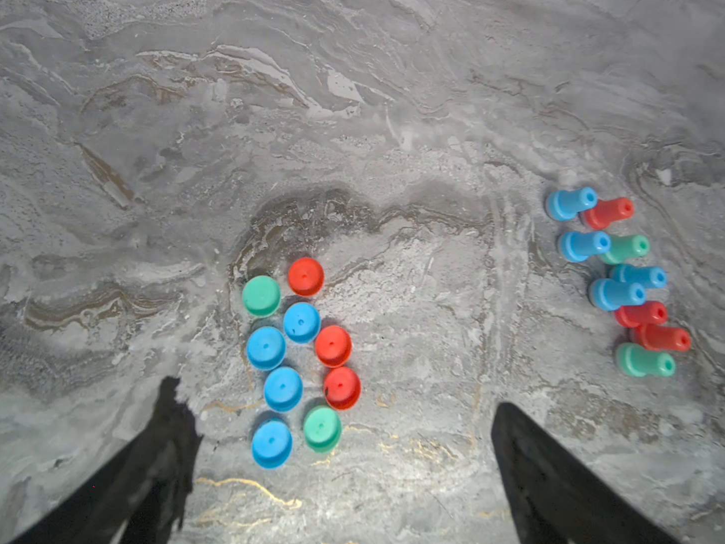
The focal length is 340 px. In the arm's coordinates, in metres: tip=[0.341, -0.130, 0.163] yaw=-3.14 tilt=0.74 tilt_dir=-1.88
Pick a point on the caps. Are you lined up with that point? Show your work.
Caps: at (283, 389)
Going straight down, the gripper lands at: (286, 360)
Gap right in the image ≈ -0.002 m
Gap up in the image ≈ -0.016 m
Image right, in the arm's axes = (cos(yaw), sin(yaw)) = (cos(-3.14), sin(-3.14)) = (-1.000, -0.002)
Image up, in the arm's axes = (-sin(yaw), cos(yaw)) = (0.002, -1.000)
Move = gap right * image right + gap up * image up = -0.002 * (-1.000, -0.002) + (-0.016) * (0.002, -1.000) = (0.002, 0.016) m
Goal = tip + move = (0.341, -0.130) + (0.002, 0.016) = (0.343, -0.114) m
Length of the move = sqrt(0.002^2 + 0.016^2) = 0.016 m
Lined up (within 0.02 m)? 0.016 < 0.02, so yes
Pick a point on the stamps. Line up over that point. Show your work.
Stamps: at (616, 292)
Going straight down, the gripper lands at: (286, 360)
Gap right in the image ≈ 0.271 m
Gap up in the image ≈ 0.047 m
Image right, in the arm's axes = (cos(yaw), sin(yaw)) = (cos(-3.14), sin(-3.14)) = (-1.000, -0.002)
Image up, in the arm's axes = (-sin(yaw), cos(yaw)) = (0.002, -1.000)
Move = gap right * image right + gap up * image up = 0.271 * (-1.000, -0.002) + 0.047 * (0.002, -1.000) = (-0.271, -0.048) m
Goal = tip + move = (0.341, -0.130) + (-0.271, -0.048) = (0.070, -0.178) m
Length of the move = sqrt((-0.271)^2 + (-0.048)^2) = 0.275 m
Lined up already (within 0.02 m)? 0.275 >= 0.02, so no
